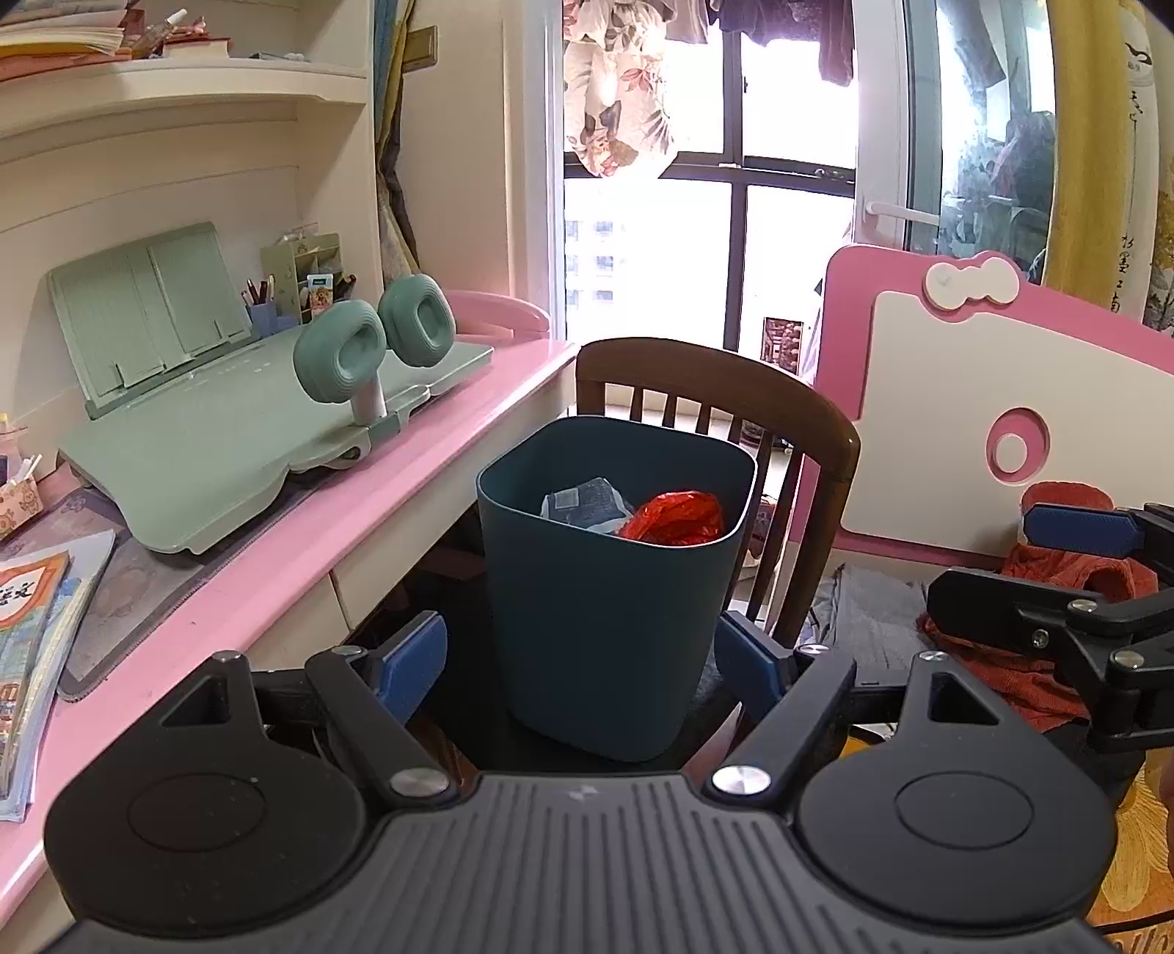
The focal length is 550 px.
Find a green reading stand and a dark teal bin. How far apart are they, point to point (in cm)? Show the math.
Green reading stand: pixel (193, 435), depth ≈ 45.3 cm
Dark teal bin: pixel (601, 624), depth ≈ 42.9 cm
Offset in the image plane ≈ 44.3 cm
Depth offset = 45.3 − 42.9 = 2.4 cm
Distance = √(offset in the image plane² + depth offset²) = √(44.3² + 2.4²) = 44.4 cm
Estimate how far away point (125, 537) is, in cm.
36.3
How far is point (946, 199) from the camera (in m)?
0.686
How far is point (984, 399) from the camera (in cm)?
61.7
